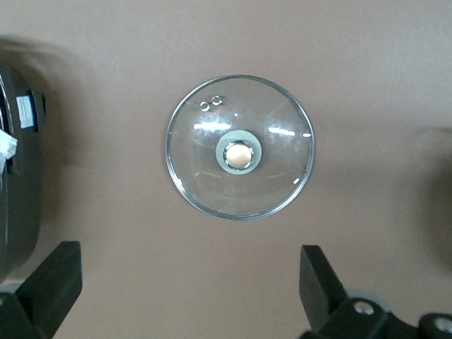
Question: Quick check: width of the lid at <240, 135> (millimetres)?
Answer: About 242 mm across.

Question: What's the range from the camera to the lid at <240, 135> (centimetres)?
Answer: Its depth is about 57.1 cm.

